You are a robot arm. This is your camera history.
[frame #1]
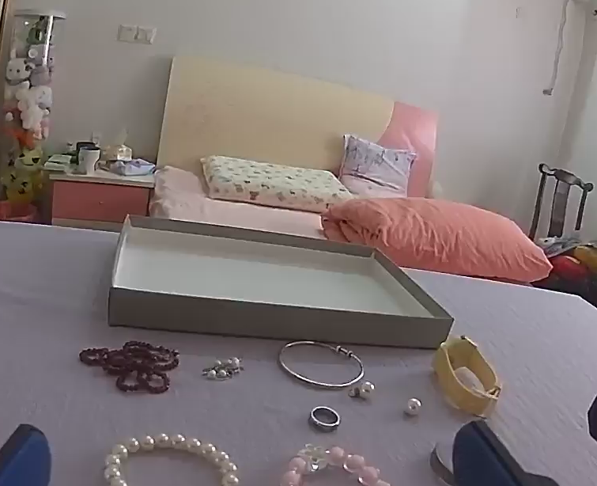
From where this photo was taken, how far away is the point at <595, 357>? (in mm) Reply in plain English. The depth is 554 millimeters.
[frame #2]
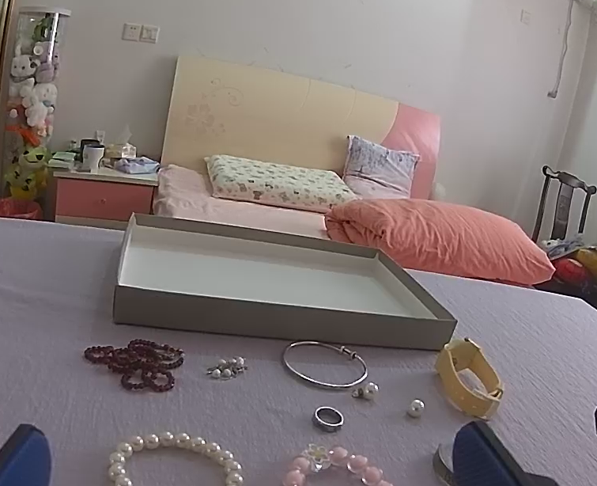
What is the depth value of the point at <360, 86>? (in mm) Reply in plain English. 2532 millimeters, roughly.
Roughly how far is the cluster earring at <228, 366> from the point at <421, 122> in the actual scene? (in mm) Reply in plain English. 2520 millimeters
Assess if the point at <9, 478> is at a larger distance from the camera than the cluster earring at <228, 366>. nope
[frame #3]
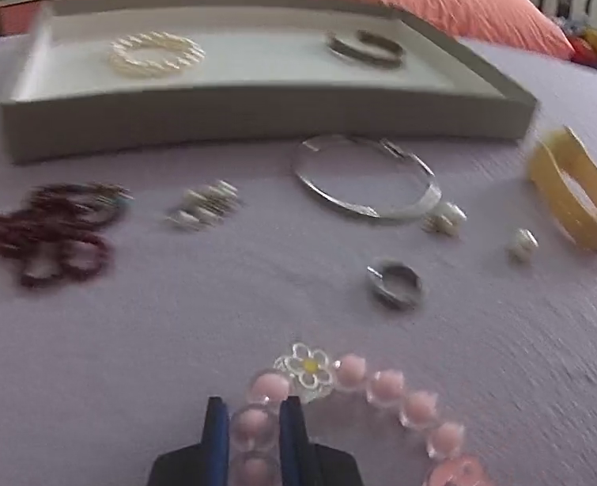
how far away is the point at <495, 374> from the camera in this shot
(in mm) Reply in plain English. About 164 millimeters from the camera.
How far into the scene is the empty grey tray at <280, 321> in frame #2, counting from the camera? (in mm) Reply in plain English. Its depth is about 411 millimeters.
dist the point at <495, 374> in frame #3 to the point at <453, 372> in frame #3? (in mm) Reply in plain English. 18 millimeters
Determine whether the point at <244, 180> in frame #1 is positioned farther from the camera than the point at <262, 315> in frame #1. yep
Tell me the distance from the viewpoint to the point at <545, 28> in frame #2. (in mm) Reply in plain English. Maybe 2739 millimeters.
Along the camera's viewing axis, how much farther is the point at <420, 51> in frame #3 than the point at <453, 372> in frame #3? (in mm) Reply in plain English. 247 millimeters behind.
